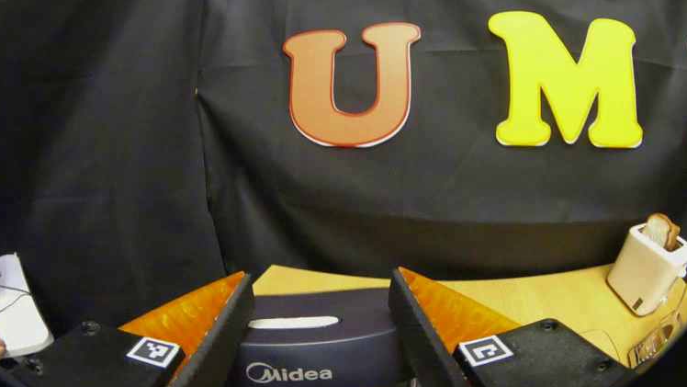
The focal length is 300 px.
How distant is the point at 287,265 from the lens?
778 millimetres

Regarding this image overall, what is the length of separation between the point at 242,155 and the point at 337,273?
41.7 centimetres

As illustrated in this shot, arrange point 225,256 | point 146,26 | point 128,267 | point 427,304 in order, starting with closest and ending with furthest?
point 427,304 → point 146,26 → point 128,267 → point 225,256

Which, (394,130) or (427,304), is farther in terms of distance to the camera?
(394,130)

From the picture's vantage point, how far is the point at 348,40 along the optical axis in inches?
21.72

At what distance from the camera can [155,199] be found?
0.662m

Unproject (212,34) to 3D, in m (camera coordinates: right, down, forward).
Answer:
(-0.363, -0.490, 0.632)

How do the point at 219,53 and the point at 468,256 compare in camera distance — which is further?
the point at 219,53

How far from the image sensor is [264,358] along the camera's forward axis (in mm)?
106

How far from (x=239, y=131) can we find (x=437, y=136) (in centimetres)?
46.2

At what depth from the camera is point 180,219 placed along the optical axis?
715mm

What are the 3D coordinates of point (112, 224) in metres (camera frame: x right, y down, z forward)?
(-0.605, 0.121, 0.593)

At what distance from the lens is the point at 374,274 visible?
2.268 ft

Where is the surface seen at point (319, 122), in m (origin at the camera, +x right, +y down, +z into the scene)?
(-0.052, -0.171, 0.604)

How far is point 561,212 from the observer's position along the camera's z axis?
1.536ft

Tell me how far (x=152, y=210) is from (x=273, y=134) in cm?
41.0

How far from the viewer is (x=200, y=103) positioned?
68.3 cm

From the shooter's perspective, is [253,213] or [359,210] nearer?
[359,210]

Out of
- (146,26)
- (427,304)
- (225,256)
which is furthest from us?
(225,256)

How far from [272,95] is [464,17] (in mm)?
472

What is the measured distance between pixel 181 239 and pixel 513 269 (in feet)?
2.817

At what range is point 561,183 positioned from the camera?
1.487ft

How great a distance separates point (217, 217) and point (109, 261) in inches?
14.41
